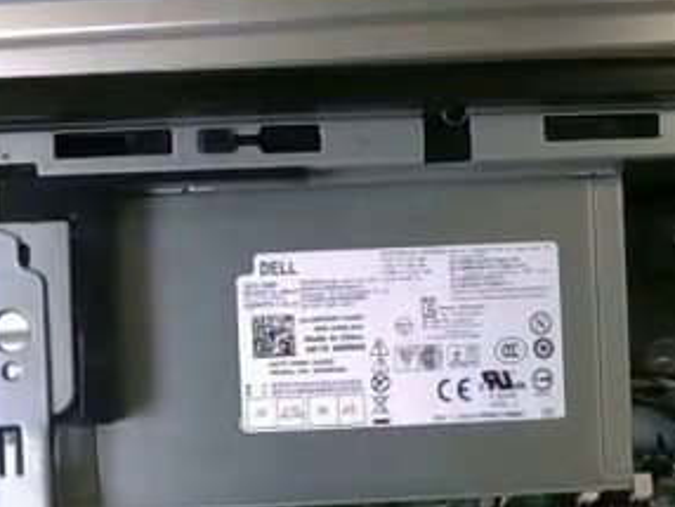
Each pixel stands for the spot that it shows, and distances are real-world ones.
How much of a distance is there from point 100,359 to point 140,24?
0.210 metres

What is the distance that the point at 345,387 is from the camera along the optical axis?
0.728ft

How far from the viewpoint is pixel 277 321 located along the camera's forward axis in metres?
0.221

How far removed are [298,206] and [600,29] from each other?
0.734 feet

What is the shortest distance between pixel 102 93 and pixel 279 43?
0.185 metres

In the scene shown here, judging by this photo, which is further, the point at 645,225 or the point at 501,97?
the point at 645,225

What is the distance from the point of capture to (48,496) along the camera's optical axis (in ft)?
0.646

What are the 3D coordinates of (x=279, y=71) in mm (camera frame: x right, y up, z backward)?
(-14, 41, -217)

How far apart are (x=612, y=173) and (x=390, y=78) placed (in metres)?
0.060

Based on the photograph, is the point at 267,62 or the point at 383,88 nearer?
the point at 383,88

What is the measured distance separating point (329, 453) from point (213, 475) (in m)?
0.028

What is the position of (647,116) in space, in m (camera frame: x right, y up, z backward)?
(0.070, 0.031, -0.227)

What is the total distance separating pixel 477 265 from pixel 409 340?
24 mm

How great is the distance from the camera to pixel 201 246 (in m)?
0.221

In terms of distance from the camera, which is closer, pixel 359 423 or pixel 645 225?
pixel 359 423

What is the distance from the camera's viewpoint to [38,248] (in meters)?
0.203

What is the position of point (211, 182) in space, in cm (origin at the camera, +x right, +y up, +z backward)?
(-3.0, 1.6, -22.2)

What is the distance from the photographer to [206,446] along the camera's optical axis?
216 mm

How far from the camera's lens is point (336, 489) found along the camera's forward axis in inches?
8.63

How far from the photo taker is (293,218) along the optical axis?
0.738 ft

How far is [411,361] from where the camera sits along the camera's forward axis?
22.4 centimetres
